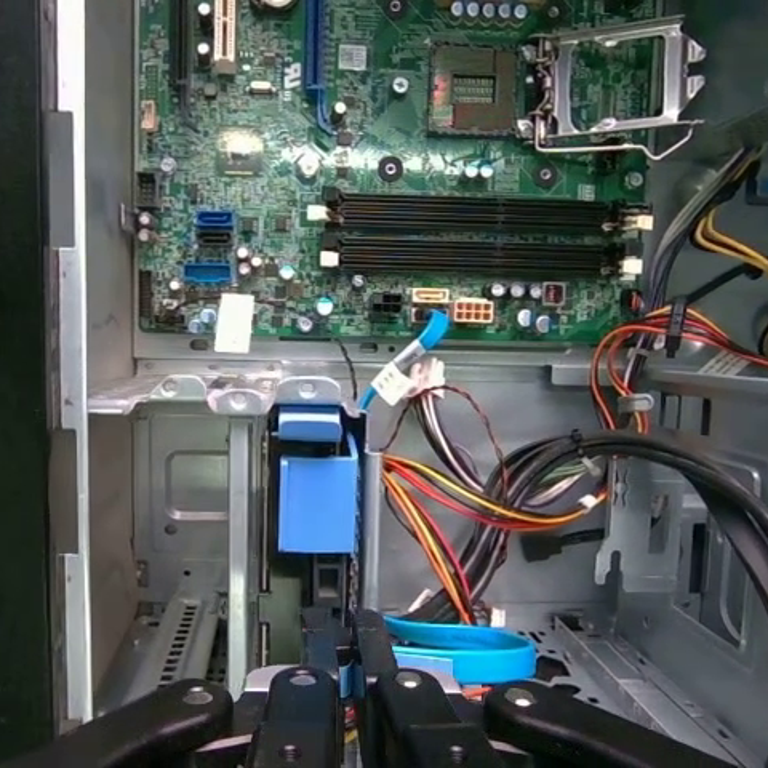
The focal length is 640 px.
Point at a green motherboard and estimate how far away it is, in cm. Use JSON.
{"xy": [336, 167], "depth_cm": 29.8}
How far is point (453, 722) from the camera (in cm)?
9.6
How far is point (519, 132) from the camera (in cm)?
29.8
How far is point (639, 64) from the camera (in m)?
0.297
